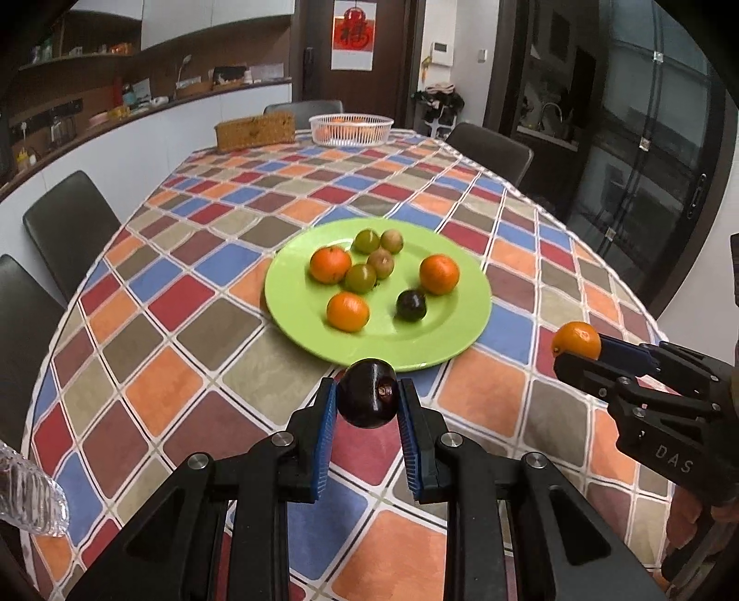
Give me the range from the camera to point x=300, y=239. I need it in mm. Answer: 308
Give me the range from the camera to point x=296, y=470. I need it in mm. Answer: 67
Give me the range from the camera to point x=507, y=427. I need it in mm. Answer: 187
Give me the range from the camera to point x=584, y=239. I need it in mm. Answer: 1128
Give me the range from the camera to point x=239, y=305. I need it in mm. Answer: 261
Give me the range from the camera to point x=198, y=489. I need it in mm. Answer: 51
